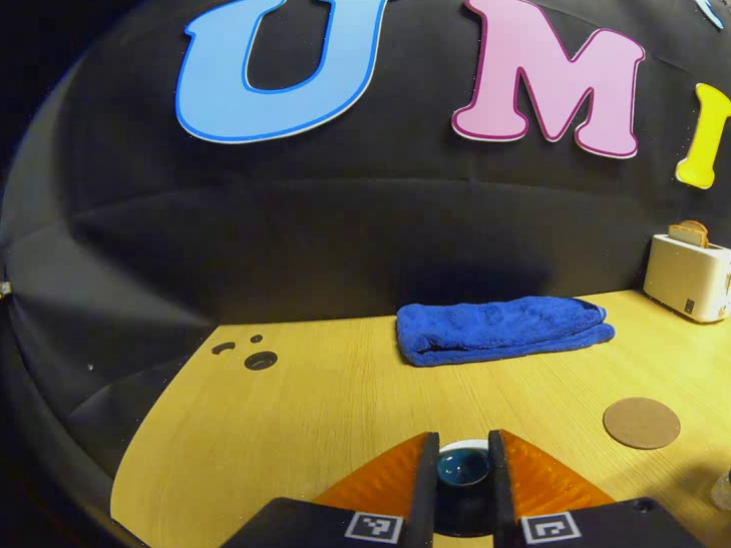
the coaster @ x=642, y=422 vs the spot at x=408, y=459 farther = The coaster @ x=642, y=422
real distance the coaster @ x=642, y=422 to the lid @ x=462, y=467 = 11.0 in
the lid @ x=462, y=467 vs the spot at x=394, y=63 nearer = The lid @ x=462, y=467
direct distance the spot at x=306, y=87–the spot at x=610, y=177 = 19.8 in
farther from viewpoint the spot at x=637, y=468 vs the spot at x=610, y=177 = The spot at x=610, y=177
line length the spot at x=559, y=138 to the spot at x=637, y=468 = 19.6 in
